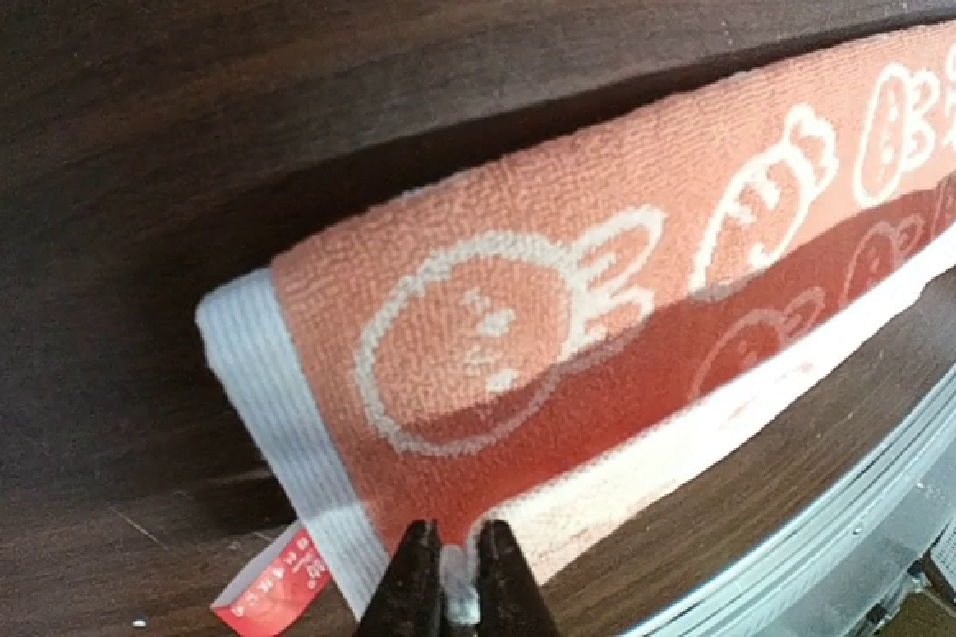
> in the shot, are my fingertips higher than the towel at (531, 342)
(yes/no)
no
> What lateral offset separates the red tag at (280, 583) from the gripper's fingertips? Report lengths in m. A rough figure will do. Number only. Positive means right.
-0.04
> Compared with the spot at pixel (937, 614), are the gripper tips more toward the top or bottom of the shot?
top
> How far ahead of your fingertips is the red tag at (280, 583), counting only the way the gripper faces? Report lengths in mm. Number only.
9
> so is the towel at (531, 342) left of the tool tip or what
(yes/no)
no
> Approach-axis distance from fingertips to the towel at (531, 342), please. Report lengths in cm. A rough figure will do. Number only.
3
